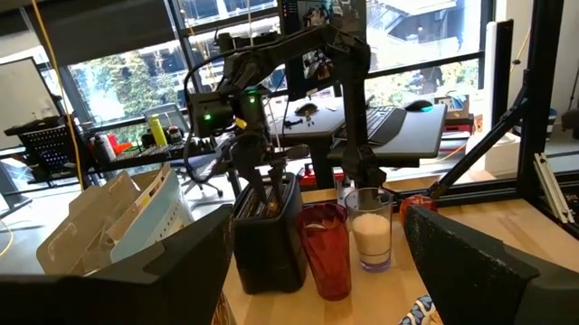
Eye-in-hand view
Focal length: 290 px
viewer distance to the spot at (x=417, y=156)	0.90 m
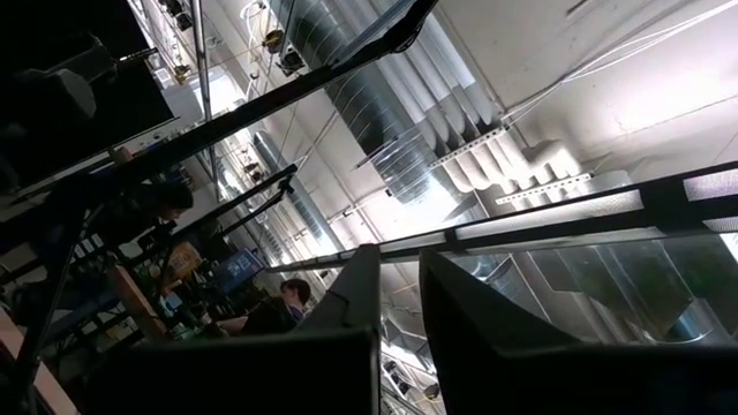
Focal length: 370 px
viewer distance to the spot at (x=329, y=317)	0.07 m
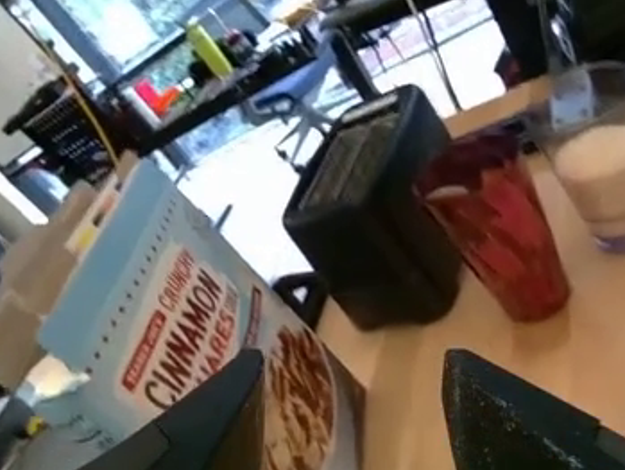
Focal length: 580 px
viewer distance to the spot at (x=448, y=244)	0.60 m
